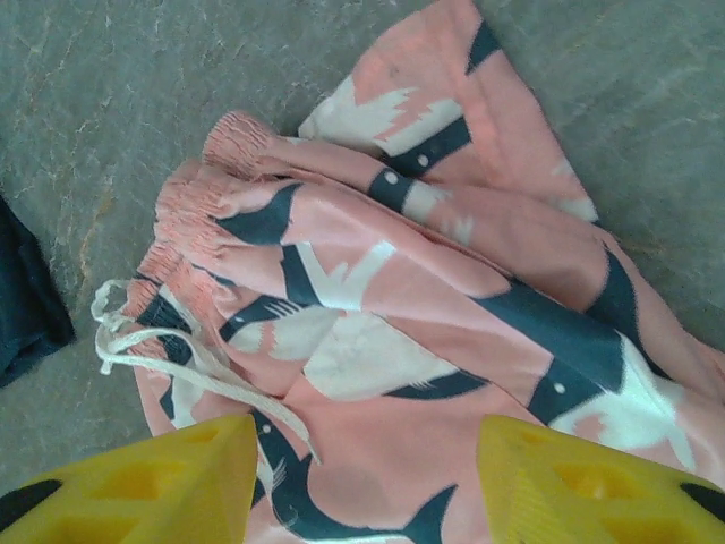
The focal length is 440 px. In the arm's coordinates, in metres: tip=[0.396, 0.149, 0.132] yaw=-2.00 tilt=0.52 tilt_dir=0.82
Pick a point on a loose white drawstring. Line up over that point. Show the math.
Loose white drawstring: at (178, 370)
Going straight down, the gripper lands at: (470, 311)
Error right in the picture ≈ -0.136 m
Error up in the picture ≈ -0.050 m
Picture right, in the arm's axes = (cos(yaw), sin(yaw)) = (cos(-2.00), sin(-2.00)) = (-0.416, -0.909)
Picture up, in the arm's axes = (-sin(yaw), cos(yaw)) = (0.909, -0.416)
Move = error right × picture right + error up × picture up = -0.136 × (-0.416, -0.909) + (-0.050) × (0.909, -0.416) = (0.011, 0.144) m
New position = tip + move = (0.396, 0.149) + (0.011, 0.144) = (0.407, 0.293) m
Length of the move = √(0.011² + 0.144²) = 0.144 m
Lined up already (within 0.02 m)? 0.144 ≥ 0.02, so no
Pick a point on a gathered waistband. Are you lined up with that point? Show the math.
Gathered waistband: at (187, 210)
Going straight down, the gripper lands at: (470, 311)
Error right in the picture ≈ -0.104 m
Error up in the picture ≈ 0.033 m
Picture right, in the arm's axes = (cos(yaw), sin(yaw)) = (cos(-2.00), sin(-2.00)) = (-0.416, -0.909)
Picture up, in the arm's axes = (-sin(yaw), cos(yaw)) = (0.909, -0.416)
Move = error right × picture right + error up × picture up = -0.104 × (-0.416, -0.909) + 0.033 × (0.909, -0.416) = (0.073, 0.081) m
New position = tip + move = (0.396, 0.149) + (0.073, 0.081) = (0.469, 0.230) m
Length of the move = √(0.073² + 0.081²) = 0.109 m
Lined up (within 0.02 m)? 0.109 ≥ 0.02, so no
